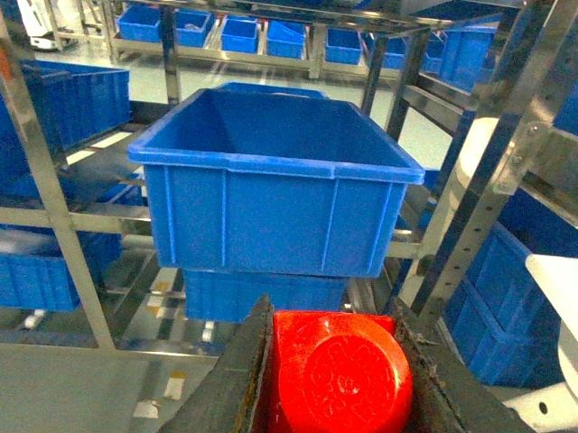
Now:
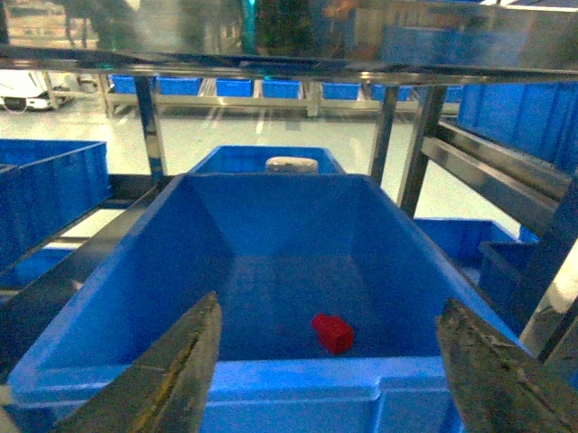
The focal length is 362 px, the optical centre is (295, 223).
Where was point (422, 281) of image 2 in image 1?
[376, 158]
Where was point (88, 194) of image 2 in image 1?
[115, 113]
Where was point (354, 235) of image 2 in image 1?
[337, 152]
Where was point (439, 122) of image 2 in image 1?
[419, 73]
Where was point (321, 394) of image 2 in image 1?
[300, 170]
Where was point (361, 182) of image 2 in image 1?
[346, 108]
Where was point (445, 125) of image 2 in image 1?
[425, 76]
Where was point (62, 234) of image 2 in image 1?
[92, 145]
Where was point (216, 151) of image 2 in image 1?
[226, 84]
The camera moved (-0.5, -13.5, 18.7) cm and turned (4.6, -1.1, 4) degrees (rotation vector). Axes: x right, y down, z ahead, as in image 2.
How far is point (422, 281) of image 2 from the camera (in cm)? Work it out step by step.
In image 1: (376, 158)
Lens distortion: small
With the camera's turn undone = (376, 158) rotated by (-4.6, 1.1, -4) degrees = (379, 182)
Disparity in y = 182 − 281 = -99 px
Pixels from centre = 182 − 223 = -41 px
Depth = (focal length × move down − pixels from centre × move ahead) / disparity = (362 × (-13.5) − (-41) × 18.7) / (-99) = (-4887 − (-766.7)) / (-99) = -4120.3 / (-99) = 41.6 cm
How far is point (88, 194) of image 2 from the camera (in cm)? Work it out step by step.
In image 1: (115, 113)
Lens distortion: small
With the camera's turn undone = (115, 113) rotated by (-4.6, 1.1, -4) degrees = (121, 157)
Disparity in y = 157 − 194 = -37 px
Pixels from centre = 157 − 223 = -66 px
Depth = (focal length × move down − pixels from centre × move ahead) / disparity = (362 × (-13.5) − (-66) × 18.7) / (-37) = (-4887 − (-1234.2)) / (-37) = -3652.8 / (-37) = 98.7 cm
